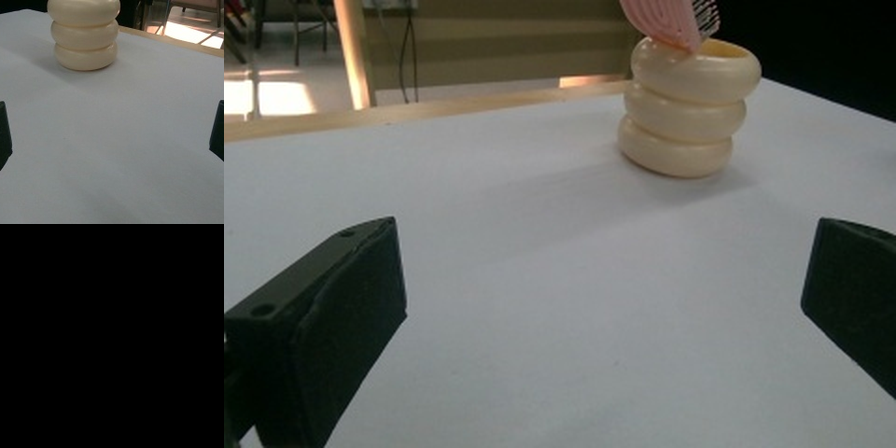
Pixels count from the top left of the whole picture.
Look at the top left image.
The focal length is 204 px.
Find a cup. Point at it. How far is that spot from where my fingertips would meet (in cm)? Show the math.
Where the fingertips would meet: at (111, 123), depth ≈ 11.2 cm
Cup: at (85, 35), depth ≈ 27.5 cm
Forward = object depth - fingertip depth = 27.5 - 11.2 = 16.3 cm
Right of the fingertips ≈ -2.3 cm
Down from the fingertips ≈ -11.1 cm
Straight-line distance = √(forward² + right² + down²) = √(16.3² + (-2.3)² + (-11.1)²) = 19.9 cm
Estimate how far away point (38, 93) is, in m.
0.264
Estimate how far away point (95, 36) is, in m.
0.278
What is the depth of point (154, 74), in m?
0.304
